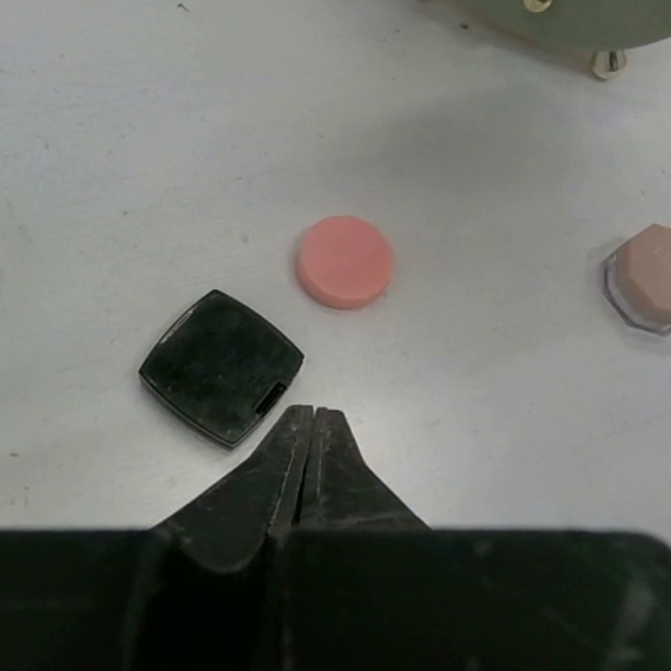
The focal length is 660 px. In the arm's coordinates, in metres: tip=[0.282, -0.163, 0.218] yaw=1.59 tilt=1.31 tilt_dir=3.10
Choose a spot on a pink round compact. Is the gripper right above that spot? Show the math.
Pink round compact: at (345, 258)
Spot straight below the gripper: (236, 541)
Gap right in the image ~ 0.049 m
Gap up in the image ~ 0.158 m
Image right, in the arm's axes = (cos(yaw), sin(yaw)) = (cos(1.59), sin(1.59)) = (-0.019, 1.000)
Image up, in the arm's axes = (-sin(yaw), cos(yaw)) = (-1.000, -0.019)
Move = gap right * image right + gap up * image up = 0.049 * (-0.019, 1.000) + 0.158 * (-1.000, -0.019) = (-0.159, 0.046) m
Goal = tip + move = (0.282, -0.163) + (-0.159, 0.046) = (0.123, -0.117) m
Length of the move = sqrt((-0.159)**2 + 0.046**2) = 0.166 m
Lined up (within 0.02 m)? 0.166 >= 0.02, so no
